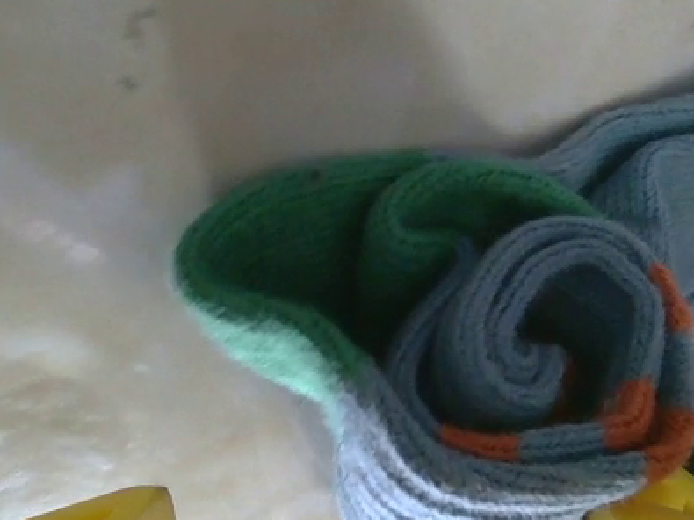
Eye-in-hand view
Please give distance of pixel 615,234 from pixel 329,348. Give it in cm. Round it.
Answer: I'd say 4 centimetres.
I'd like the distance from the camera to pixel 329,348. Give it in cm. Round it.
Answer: Its depth is about 8 centimetres.
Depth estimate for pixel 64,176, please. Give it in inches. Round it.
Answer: Depth: 3 inches.
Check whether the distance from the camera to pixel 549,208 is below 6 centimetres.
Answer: No.
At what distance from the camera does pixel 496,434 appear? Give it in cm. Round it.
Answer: Somewhere near 8 centimetres.
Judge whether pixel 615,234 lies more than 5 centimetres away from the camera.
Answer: Yes.
